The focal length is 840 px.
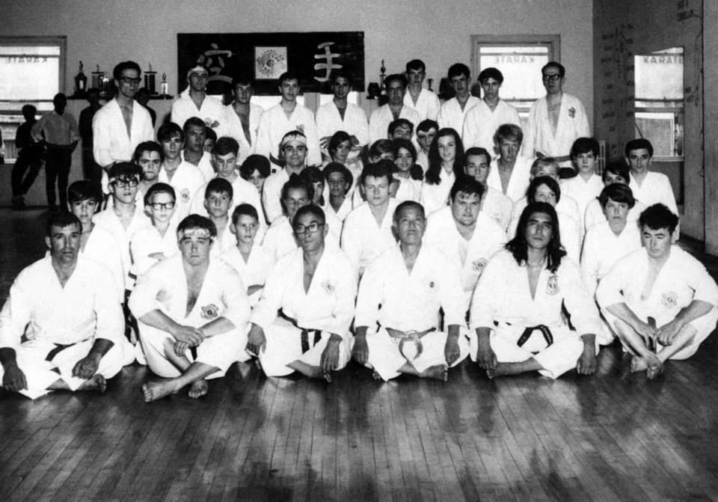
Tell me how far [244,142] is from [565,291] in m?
3.50

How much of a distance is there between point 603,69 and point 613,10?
802 mm

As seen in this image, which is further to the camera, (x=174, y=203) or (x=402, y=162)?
(x=402, y=162)

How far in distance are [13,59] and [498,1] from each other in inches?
264

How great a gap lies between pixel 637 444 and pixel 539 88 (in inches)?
342

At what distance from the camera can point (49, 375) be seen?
390 cm

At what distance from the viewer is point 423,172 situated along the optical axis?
6262 millimetres

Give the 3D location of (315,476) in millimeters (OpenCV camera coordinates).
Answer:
(-151, 791, 2939)

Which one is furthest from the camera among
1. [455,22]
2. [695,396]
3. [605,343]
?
[455,22]

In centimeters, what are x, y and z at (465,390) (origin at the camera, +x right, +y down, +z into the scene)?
(50, 66, 395)

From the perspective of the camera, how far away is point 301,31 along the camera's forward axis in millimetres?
11117

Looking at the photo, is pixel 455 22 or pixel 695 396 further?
pixel 455 22

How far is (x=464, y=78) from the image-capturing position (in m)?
6.79

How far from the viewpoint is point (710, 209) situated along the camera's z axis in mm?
7828

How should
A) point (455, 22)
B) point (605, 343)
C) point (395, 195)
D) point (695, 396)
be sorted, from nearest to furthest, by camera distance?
point (695, 396) → point (605, 343) → point (395, 195) → point (455, 22)

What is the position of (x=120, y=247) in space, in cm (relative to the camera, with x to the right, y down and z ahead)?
(-138, -2, 483)

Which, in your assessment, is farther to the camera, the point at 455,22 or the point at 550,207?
the point at 455,22

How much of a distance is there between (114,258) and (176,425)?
157cm

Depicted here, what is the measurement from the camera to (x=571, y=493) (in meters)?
2.77

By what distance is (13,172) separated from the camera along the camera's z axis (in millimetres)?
11734

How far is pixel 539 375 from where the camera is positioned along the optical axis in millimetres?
4188

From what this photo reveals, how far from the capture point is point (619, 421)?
347 centimetres

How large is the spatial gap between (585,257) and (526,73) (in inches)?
265
